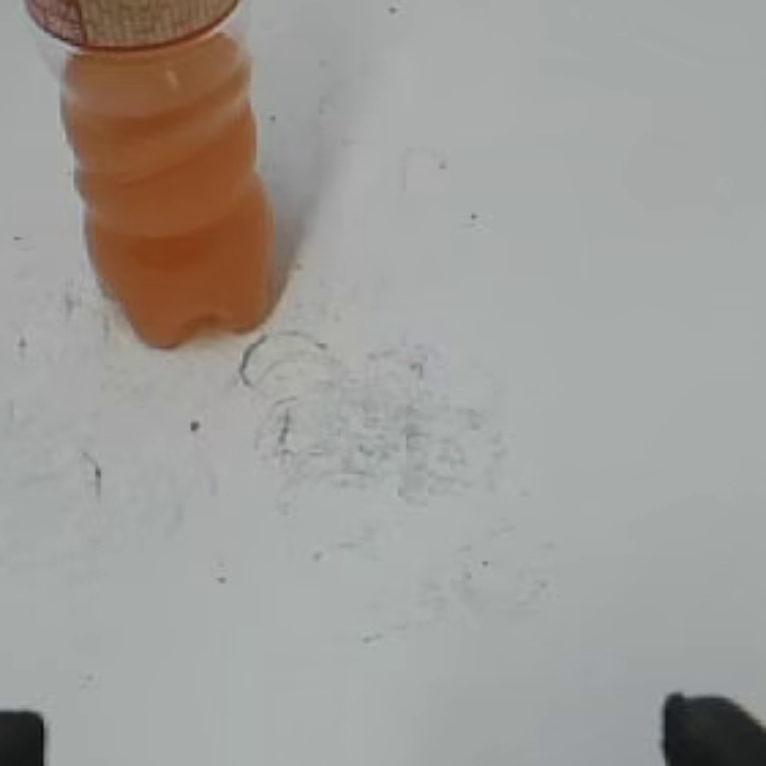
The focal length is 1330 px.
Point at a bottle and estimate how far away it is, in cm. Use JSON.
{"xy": [134, 9], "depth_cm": 32.3}
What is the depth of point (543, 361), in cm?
43.2
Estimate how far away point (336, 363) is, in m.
0.43
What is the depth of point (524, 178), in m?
0.48
